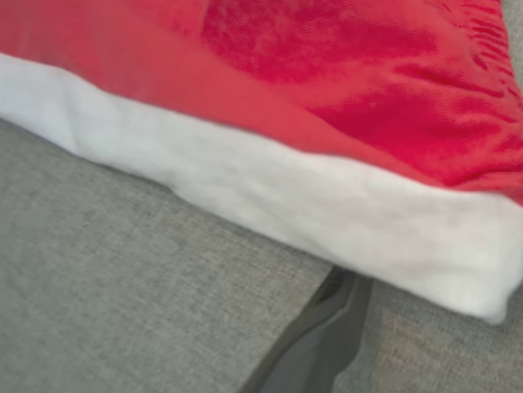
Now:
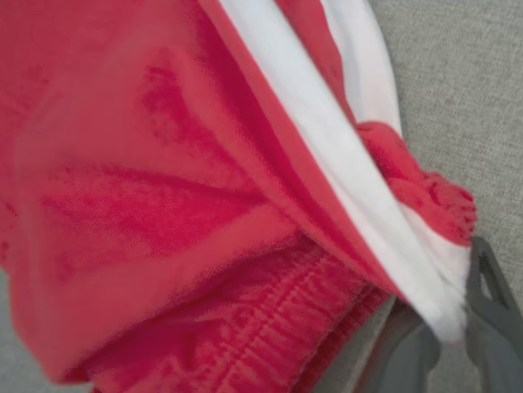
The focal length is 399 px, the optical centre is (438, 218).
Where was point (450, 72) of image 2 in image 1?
out of view
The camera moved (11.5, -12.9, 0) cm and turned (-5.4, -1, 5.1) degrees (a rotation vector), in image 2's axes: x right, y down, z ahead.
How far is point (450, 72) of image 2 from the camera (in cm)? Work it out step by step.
Match in image 1: out of view, so can't triangulate
Depth ≈ 14.5 cm
